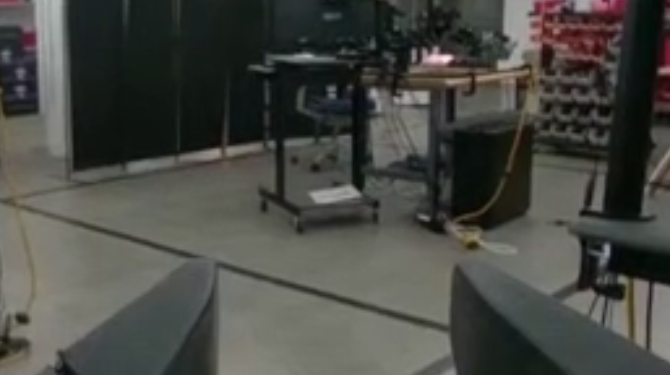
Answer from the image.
How far away from the viewer does the spot at column 84, row 22 sit (millimetres)? Answer in a sentence.
From where the picture was taken, the spot at column 84, row 22 is about 5118 millimeters away.

depth from camera for the spot at column 202, row 324
Report lengths in millimetres. Answer in a sentence.
Along the camera's viewing axis, the spot at column 202, row 324 is 86 millimeters out.

Depth of the spot at column 619, row 194 from the viewer (millimetres)? Answer in a sentence.
The camera sees the spot at column 619, row 194 at a depth of 1107 millimeters.

How far back from the lens is the spot at column 632, row 360 (millimetres)? Answer in a sentence.
By my estimate, the spot at column 632, row 360 is 80 millimeters from the camera.

What is the distance between the spot at column 105, row 128 and the spot at column 632, row 360, measured point to point (millimetres)? Answer in a sentence.
The distance of the spot at column 105, row 128 from the spot at column 632, row 360 is about 5466 millimeters.

I'm trying to tell which is farther from the camera, the spot at column 637, row 131 or the spot at column 142, row 118. Answer in a sentence.
Of the spot at column 637, row 131 and the spot at column 142, row 118, the one with the larger depth is the spot at column 142, row 118.

Roughly how far is the spot at column 637, row 131 from the spot at column 619, row 194 in the actual scene (millimetres)? Answer in a sentence.
The distance from the spot at column 637, row 131 to the spot at column 619, row 194 is 86 millimeters.

